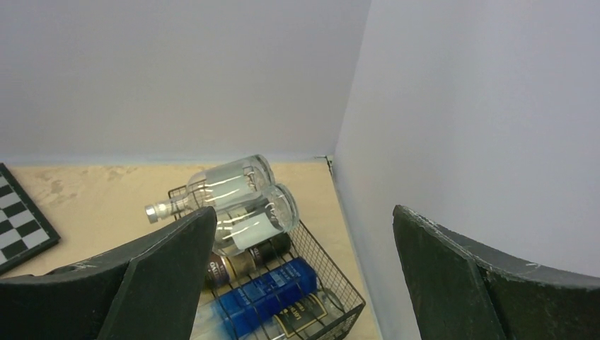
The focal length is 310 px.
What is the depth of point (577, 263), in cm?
27.2
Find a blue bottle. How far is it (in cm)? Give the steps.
Position in the image: (248, 304)
Opposite edges: (242, 284), (260, 321)
Size in the image = sqrt((260 - 242)^2 + (321 - 284)^2) = 41 px
Real size ≈ 7.0 cm
Depth = focal length * real size / size in the image = 310 * 7.0 / 41 = 52.9 cm
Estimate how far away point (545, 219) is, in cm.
29.9
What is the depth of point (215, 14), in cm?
64.5
